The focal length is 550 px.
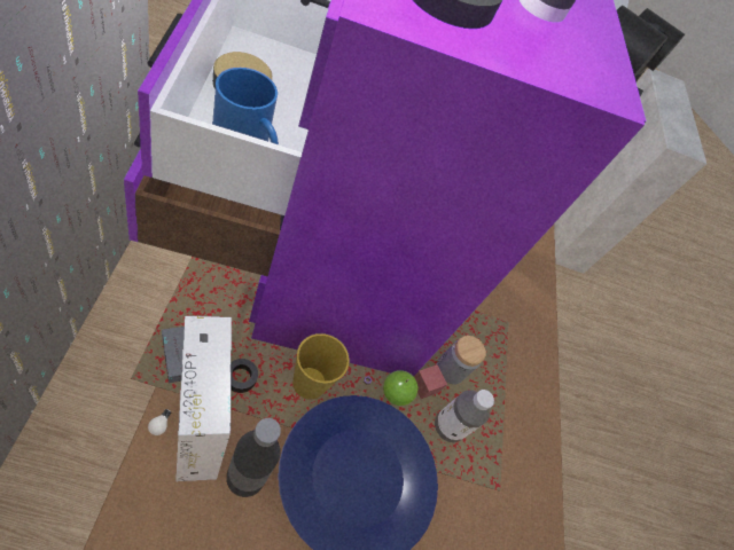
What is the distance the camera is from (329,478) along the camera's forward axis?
87.8cm

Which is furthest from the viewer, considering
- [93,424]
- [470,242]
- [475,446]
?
[93,424]

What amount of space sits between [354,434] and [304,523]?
163 mm

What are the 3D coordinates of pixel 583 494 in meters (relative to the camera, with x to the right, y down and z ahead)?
(0.663, 0.673, 1.692)

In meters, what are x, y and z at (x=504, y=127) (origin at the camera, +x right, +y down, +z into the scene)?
(0.135, -0.146, 0.546)

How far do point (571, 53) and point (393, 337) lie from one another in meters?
0.505

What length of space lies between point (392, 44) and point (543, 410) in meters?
0.812

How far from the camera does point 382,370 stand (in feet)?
3.317

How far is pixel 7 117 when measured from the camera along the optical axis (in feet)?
2.854

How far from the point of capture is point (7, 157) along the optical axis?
906 millimetres

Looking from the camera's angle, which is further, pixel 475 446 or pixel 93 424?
pixel 93 424

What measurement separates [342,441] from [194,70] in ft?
1.994

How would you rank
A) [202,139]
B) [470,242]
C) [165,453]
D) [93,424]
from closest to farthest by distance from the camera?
[202,139], [470,242], [165,453], [93,424]

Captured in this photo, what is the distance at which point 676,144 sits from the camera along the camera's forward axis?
1711 millimetres

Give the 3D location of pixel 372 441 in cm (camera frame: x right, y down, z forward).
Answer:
(0.9, 28.1, 93.1)

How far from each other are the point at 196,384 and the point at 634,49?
2.717 ft

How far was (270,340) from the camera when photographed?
38.20 inches

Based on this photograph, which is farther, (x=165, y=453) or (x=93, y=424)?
(x=93, y=424)

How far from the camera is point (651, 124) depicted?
1.817 metres

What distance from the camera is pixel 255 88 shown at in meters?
0.714

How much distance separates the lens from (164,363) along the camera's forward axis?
904mm

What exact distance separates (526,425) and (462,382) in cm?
14.5

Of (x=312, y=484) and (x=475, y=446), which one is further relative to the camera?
(x=475, y=446)
